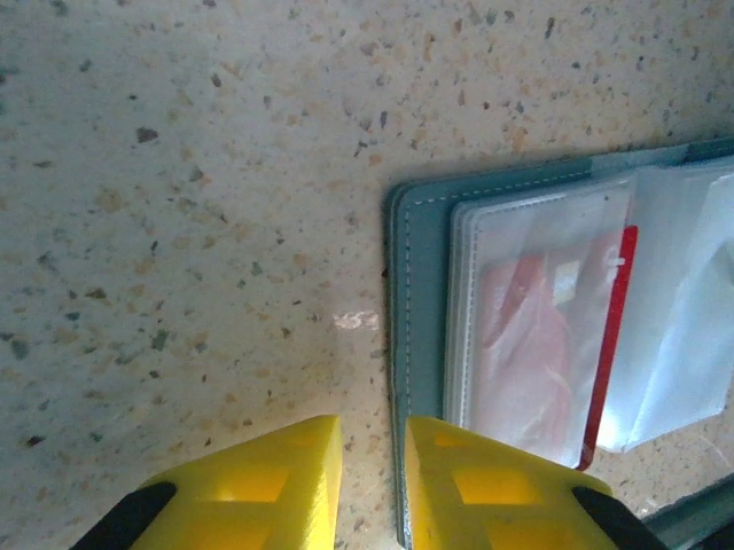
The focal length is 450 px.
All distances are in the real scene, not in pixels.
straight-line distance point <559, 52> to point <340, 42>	2.2 inches
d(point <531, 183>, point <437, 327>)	1.6 inches
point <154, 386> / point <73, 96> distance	2.0 inches
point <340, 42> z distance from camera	3.0 inches
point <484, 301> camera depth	3.9 inches
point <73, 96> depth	2.5 inches
